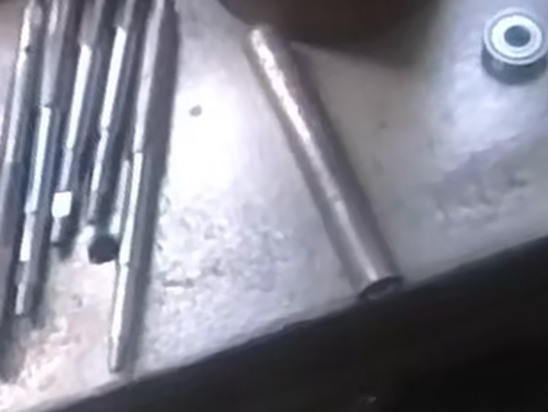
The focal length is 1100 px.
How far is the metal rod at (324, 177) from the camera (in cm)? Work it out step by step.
Endpoints: (261, 26), (381, 293)
Actual size ≈ 12.9 cm
Size in the image = sqrt((381 - 261)^2 + (293 - 26)^2) = 293 px
Depth = focal length * actual size / size in the image = 1100 * 12.9 / 293 = 48.4 cm
